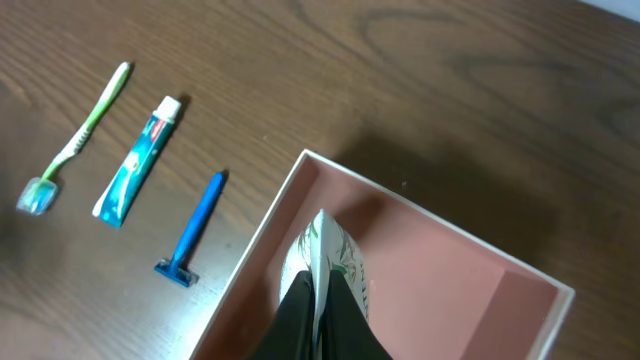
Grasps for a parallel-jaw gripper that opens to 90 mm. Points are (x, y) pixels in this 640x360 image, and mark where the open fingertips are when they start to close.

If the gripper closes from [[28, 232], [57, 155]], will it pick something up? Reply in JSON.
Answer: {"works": true}

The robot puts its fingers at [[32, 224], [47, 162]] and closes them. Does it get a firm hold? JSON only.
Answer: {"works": true}

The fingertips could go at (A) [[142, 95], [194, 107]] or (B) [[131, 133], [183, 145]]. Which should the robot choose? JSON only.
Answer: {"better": "B", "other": "off_balance"}

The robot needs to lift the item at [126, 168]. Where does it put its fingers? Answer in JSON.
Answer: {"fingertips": [[125, 142], [172, 169]]}

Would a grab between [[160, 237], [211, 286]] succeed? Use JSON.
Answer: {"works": true}

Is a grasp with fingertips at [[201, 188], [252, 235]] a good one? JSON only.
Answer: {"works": false, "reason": "slips"}

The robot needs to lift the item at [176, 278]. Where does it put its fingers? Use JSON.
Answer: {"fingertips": [[184, 215], [212, 233]]}

